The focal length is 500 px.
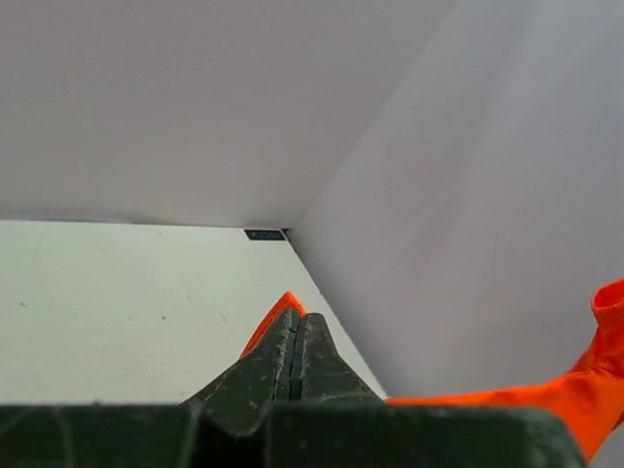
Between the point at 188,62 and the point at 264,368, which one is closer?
the point at 264,368

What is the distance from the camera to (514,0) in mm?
870

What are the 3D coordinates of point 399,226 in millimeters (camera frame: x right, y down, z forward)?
(179, -13, 1028)

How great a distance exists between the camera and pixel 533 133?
84.4 centimetres

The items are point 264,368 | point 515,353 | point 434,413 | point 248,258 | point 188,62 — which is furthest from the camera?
point 248,258

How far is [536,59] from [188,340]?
29.19 inches

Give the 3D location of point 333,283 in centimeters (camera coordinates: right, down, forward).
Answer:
(4.9, 11.4, 114.8)

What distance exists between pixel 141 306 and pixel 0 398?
25.2cm

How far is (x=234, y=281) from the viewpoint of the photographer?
0.985 m

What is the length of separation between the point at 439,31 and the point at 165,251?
66.4cm

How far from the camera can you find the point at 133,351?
752mm

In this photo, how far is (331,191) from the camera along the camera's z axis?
115.9 centimetres

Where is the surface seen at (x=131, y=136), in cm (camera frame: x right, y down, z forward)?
(-28.8, -15.5, 81.3)

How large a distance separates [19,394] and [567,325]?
80.4 centimetres

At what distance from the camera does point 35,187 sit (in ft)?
2.600

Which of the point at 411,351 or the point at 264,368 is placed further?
the point at 411,351

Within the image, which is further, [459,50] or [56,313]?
[459,50]

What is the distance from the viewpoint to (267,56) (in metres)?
0.829

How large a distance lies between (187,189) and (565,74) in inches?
26.92

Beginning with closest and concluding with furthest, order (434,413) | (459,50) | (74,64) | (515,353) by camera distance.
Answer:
(434,413), (74,64), (515,353), (459,50)

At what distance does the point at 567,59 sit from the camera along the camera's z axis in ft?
2.656

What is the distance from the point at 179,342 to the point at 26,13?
49.4 cm

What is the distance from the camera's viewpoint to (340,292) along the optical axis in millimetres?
1130
